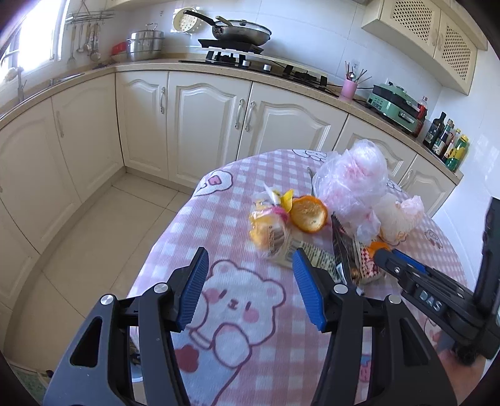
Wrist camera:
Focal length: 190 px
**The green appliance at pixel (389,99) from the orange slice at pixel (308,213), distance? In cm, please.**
That's roughly 93.6 centimeters.

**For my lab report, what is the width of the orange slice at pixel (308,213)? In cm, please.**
Looks like 4.0 centimeters.

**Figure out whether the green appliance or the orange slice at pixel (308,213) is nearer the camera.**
Looks like the orange slice.

